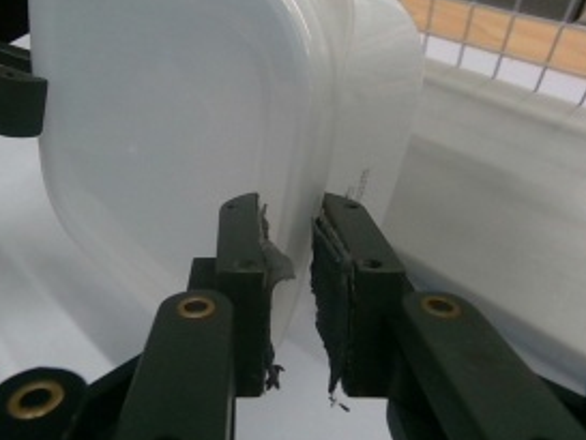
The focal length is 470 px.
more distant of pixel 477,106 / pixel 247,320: Pixel 477,106
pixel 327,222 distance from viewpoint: 9.9 cm
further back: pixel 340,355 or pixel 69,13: Pixel 69,13
